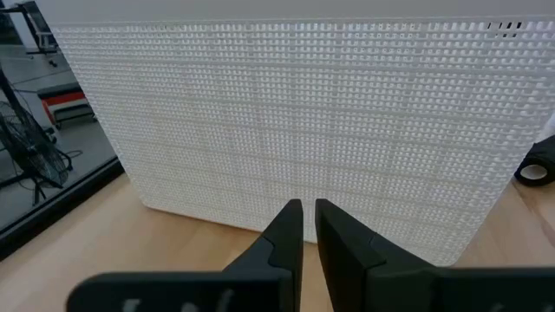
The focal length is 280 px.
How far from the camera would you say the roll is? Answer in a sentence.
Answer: It's 32.7 cm away.
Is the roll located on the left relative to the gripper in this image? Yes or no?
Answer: No.
